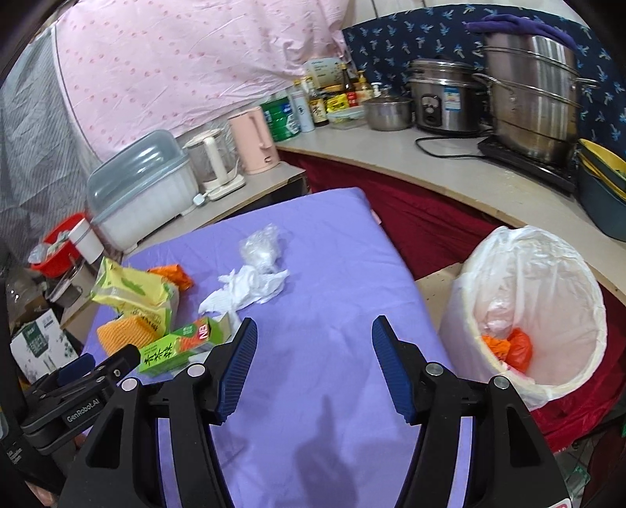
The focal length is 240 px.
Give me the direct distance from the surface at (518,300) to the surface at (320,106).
Roughly 101.6 cm in a straight line.
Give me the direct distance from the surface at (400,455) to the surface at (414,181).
Roughly 47.3 cm in a straight line.
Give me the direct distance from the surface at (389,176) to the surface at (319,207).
Roughly 21.4 cm in a straight line.
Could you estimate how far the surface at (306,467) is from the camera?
About 17.1 cm.
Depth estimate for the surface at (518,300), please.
Roughly 31.8 cm from the viewpoint.
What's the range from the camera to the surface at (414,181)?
Somewhere near 45.4 cm.
